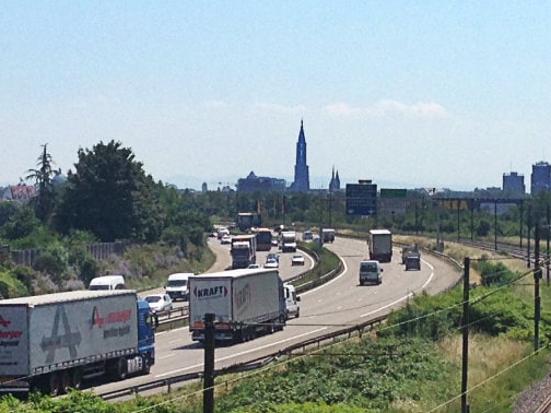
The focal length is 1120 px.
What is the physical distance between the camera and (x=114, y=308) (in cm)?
4376

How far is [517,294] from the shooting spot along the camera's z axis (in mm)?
73706

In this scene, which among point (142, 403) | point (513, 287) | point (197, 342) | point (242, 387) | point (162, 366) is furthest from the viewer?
point (513, 287)

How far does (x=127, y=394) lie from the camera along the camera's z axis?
128ft

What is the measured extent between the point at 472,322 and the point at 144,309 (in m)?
17.6

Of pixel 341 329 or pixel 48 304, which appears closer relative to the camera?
pixel 48 304

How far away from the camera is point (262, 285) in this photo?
190 feet

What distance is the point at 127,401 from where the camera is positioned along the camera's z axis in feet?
117

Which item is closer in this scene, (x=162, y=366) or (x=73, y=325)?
(x=73, y=325)

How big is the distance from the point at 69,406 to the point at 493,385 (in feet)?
58.9

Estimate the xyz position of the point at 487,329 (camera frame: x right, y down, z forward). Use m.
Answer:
(11.16, 6.50, 58.43)

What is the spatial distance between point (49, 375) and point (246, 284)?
17.2 m

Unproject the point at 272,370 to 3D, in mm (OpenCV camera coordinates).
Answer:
(-103, 6507, 44201)

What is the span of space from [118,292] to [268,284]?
15.9 m

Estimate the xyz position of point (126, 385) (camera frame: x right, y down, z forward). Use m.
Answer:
(-5.66, 6.80, 42.84)

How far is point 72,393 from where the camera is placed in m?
32.4

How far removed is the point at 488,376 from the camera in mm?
44461

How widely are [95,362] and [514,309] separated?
1041 inches

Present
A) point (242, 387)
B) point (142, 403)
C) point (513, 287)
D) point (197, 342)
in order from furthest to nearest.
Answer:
point (513, 287) → point (197, 342) → point (242, 387) → point (142, 403)

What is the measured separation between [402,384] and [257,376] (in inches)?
232

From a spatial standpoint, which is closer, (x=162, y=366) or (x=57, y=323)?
(x=57, y=323)

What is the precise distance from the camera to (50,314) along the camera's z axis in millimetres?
39574

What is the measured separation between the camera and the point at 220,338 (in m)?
56.7
